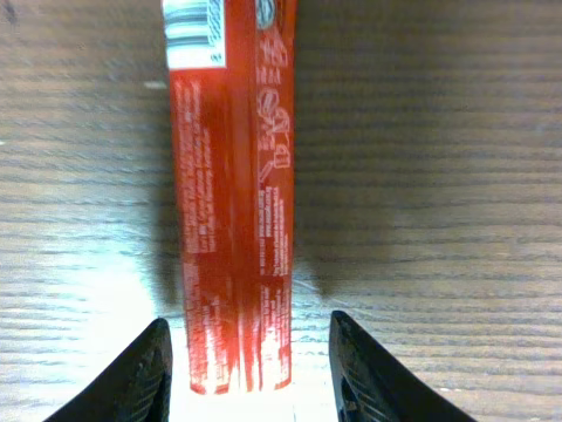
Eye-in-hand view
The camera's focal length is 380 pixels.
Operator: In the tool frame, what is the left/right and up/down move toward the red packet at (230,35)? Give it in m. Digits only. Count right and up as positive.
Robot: [-0.002, 0.071]
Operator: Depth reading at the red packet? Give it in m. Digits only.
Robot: 0.078
